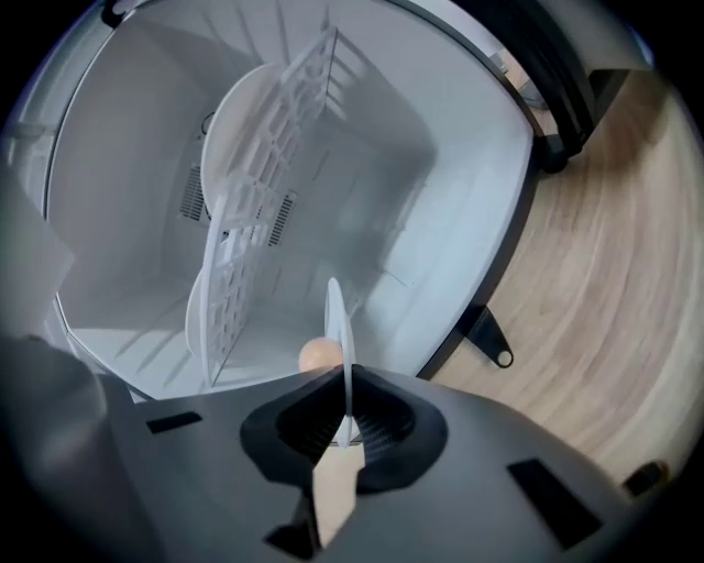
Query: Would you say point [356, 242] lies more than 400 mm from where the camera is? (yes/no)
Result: No
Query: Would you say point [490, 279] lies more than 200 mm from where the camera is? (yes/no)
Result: No
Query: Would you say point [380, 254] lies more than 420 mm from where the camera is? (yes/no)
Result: No
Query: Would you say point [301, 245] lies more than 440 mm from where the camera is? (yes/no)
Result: No
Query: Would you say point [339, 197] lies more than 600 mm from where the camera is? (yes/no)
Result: No
